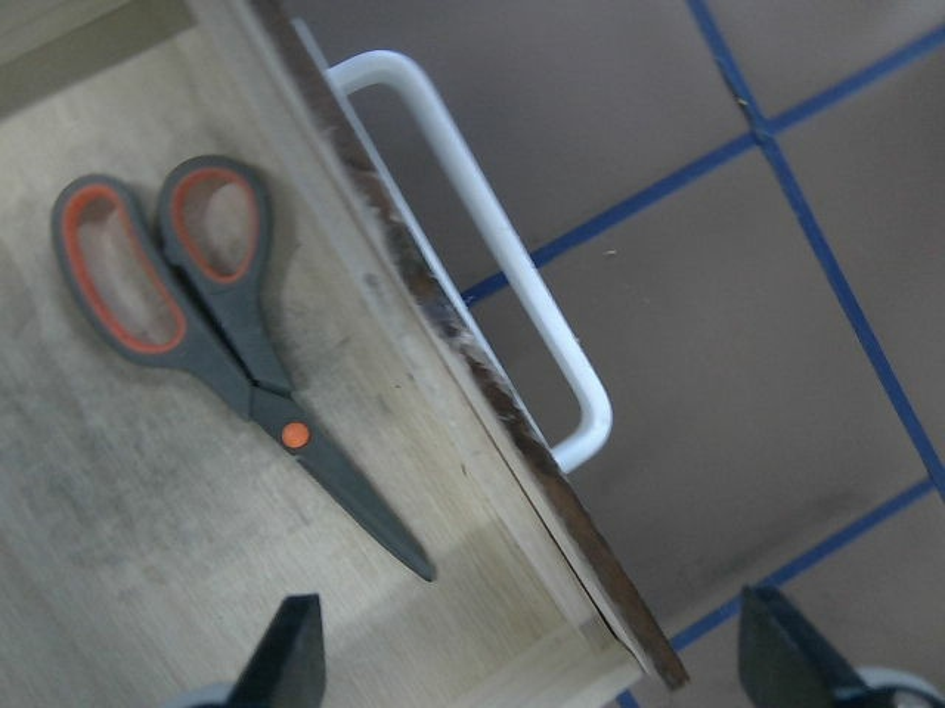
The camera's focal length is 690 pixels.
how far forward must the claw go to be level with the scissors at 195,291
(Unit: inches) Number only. 3.9
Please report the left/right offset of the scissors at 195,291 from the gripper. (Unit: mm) left by 116
